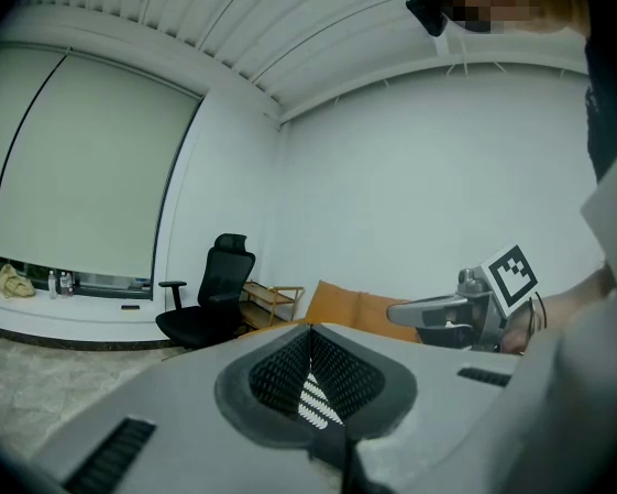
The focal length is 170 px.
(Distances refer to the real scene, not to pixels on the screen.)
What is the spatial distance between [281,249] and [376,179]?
1068 mm

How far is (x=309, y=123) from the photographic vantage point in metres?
1.670

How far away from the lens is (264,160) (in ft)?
5.792

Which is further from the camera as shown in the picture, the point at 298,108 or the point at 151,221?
the point at 298,108

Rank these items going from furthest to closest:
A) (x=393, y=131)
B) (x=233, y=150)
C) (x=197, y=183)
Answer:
(x=233, y=150) > (x=197, y=183) > (x=393, y=131)

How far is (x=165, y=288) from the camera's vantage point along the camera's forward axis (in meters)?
1.111

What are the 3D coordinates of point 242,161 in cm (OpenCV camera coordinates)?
(-69.4, -90.6, 156.4)

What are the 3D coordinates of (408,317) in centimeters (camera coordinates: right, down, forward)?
(12.1, 8.6, 17.7)

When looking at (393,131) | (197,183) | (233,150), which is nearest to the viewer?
(393,131)

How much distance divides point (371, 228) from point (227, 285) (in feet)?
3.946

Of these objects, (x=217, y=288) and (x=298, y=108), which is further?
(x=298, y=108)

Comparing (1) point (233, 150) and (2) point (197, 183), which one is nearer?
(2) point (197, 183)

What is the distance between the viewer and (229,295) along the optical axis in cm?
98.1

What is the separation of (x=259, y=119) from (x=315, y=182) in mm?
1127

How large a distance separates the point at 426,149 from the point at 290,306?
5.373 ft

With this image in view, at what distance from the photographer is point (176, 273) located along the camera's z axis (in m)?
1.183

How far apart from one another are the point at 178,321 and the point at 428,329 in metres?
1.362

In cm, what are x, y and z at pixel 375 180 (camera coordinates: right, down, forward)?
(50.0, -48.9, 114.0)

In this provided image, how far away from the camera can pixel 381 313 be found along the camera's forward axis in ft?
2.874

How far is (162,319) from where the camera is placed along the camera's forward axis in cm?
87.2

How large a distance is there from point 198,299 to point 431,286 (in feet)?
5.852

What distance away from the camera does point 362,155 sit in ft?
4.019

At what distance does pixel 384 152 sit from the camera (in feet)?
3.654
